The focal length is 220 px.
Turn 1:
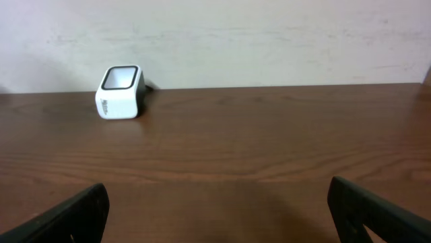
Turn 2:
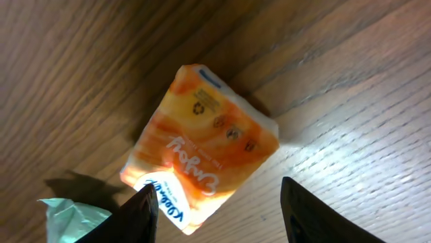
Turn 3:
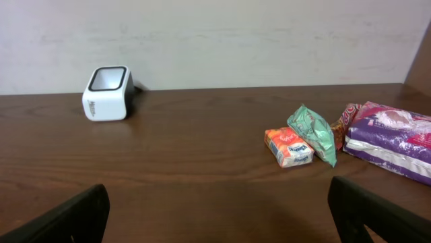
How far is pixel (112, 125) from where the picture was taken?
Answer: 465 millimeters
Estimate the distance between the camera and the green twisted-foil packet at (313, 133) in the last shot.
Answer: 346 millimeters
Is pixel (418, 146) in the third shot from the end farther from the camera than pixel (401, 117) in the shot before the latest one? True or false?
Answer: true
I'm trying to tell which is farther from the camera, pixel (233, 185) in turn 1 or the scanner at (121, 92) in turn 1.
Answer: the scanner at (121, 92) in turn 1
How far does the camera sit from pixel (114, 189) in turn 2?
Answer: 156 millimeters
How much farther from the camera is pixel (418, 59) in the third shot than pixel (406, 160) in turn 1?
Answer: 234 millimeters
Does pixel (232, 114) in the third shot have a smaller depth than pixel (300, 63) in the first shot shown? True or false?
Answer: true
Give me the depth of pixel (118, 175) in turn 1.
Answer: 341 millimeters
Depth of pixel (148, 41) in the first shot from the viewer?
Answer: 543 millimeters
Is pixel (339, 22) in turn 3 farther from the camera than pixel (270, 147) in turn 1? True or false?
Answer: true
